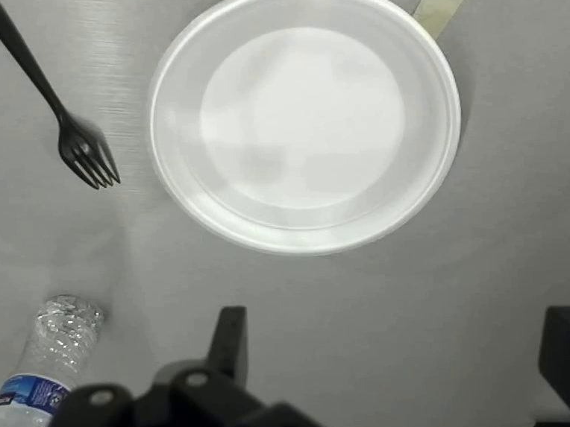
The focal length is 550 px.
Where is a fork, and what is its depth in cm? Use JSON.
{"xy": [83, 144], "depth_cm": 42.1}
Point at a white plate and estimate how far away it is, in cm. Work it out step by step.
Location: (304, 105)
Edges: (150, 119), (459, 119)
Span in pixels = 459 - 150 = 309 px
Actual span ≈ 21.6 cm
Distance = focal length * actual span / span in pixels = 550 * 21.6 / 309 = 38.4 cm
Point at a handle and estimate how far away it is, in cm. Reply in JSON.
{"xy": [16, 43], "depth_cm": 37.7}
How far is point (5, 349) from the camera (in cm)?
61.4
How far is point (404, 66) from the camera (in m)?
0.367
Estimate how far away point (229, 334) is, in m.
0.138
